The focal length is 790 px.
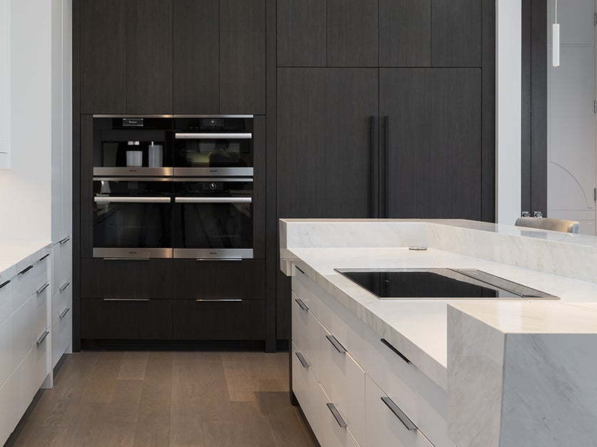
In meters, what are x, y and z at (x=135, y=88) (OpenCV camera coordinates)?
(-1.03, -0.86, 4.91)

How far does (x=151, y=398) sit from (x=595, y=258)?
2290 millimetres

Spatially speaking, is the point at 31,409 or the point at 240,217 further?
the point at 240,217

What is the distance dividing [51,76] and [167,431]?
195 cm

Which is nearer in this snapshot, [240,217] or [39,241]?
[39,241]

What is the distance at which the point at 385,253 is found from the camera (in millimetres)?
3687

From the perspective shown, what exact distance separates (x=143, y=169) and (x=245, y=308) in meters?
1.11

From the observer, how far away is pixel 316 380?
319cm

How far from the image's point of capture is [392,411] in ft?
6.45

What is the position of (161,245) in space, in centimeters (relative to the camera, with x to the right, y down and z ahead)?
(-88, 14, 502)

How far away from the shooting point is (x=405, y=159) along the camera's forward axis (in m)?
5.22

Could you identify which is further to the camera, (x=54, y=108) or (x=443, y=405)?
(x=54, y=108)

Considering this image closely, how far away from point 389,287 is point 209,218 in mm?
2631

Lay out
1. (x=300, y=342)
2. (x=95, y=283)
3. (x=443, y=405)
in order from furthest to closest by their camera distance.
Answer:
(x=95, y=283) > (x=300, y=342) > (x=443, y=405)

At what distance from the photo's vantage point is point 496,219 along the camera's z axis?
5.26 m

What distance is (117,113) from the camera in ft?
16.1

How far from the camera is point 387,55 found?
516 cm

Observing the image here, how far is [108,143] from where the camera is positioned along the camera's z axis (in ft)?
16.1

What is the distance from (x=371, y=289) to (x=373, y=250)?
1.33m

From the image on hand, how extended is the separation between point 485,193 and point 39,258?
2.93 meters

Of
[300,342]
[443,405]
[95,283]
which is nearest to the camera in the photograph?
[443,405]

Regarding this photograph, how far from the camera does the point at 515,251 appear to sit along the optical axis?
3.17 meters

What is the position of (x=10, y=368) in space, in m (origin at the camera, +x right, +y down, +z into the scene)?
(-1.14, 0.58, 3.04)
